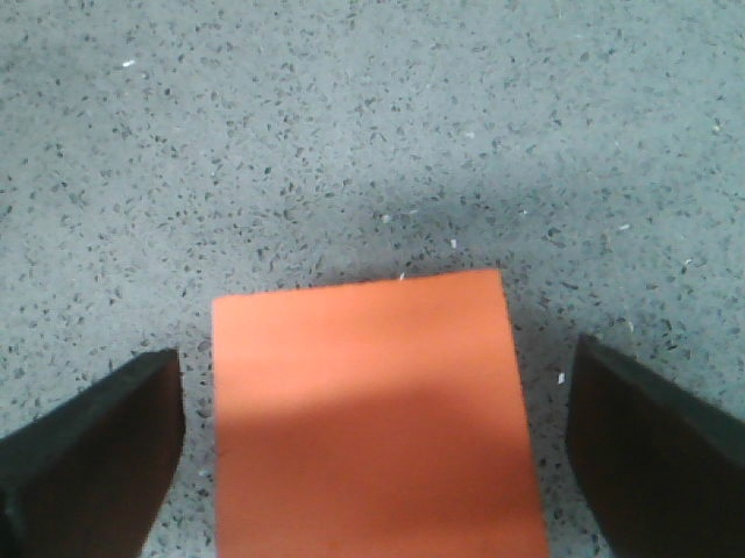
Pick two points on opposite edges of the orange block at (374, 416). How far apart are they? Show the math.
Physical span ≈ 5.9 cm
Opposite edges: (217, 419), (525, 414)
Span in the image = √((525 - 217)² + (419 - 414)²) = 308 px
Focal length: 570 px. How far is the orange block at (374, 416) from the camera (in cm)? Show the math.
Distance from the camera = focal length × physical span / span in the image = 570 × 5.9 / 308 = 10.9 cm
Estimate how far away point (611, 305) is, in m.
0.180
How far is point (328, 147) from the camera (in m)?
0.194
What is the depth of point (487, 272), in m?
0.119
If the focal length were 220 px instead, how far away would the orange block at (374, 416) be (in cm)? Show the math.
Distance from the camera = focal length × physical span / span in the image = 220 × 5.9 / 308 = 4.2 cm
